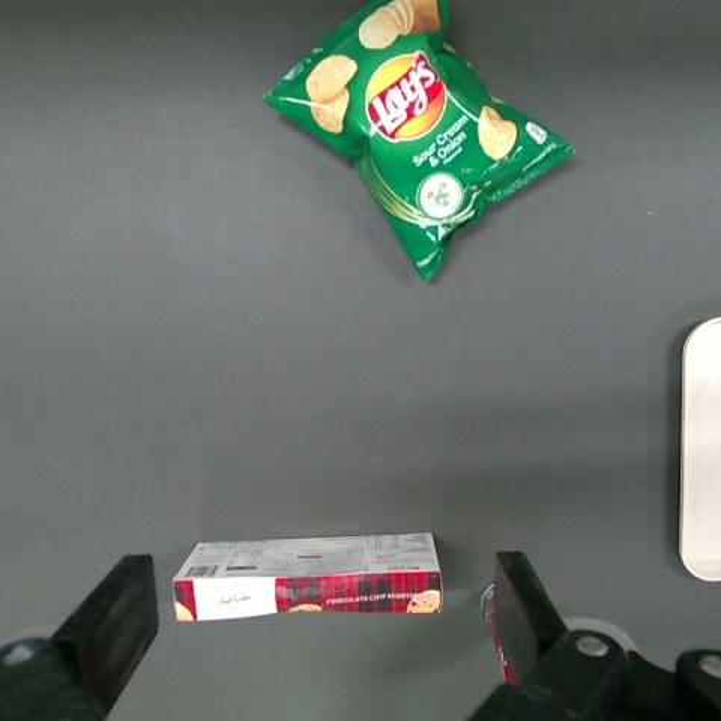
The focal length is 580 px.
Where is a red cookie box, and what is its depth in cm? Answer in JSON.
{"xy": [310, 579], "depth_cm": 50.8}
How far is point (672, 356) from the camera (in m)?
0.56
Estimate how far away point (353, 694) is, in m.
0.62
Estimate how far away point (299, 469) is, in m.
0.58
